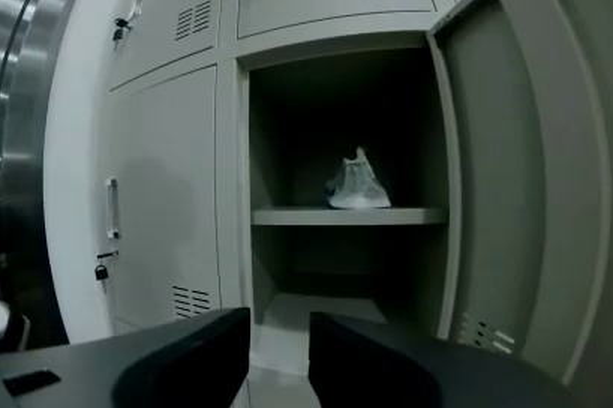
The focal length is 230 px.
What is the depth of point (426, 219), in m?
0.261
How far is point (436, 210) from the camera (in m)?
0.256
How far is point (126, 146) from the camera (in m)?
0.342
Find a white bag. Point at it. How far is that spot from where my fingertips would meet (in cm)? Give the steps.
Where the fingertips would meet: pixel (270, 308), depth ≈ 10.7 cm
White bag: pixel (358, 183), depth ≈ 32.4 cm
Forward = object depth - fingertip depth = 32.4 - 10.7 = 21.7 cm
Right of the fingertips ≈ 11.7 cm
Down from the fingertips ≈ -8.0 cm
Distance = √(forward² + right² + down²) = √(21.7² + 11.7² + (-8.0)²) = 25.9 cm
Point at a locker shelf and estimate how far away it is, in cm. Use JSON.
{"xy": [346, 216], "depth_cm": 29.5}
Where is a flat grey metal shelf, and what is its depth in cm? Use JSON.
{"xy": [302, 216], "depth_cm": 31.2}
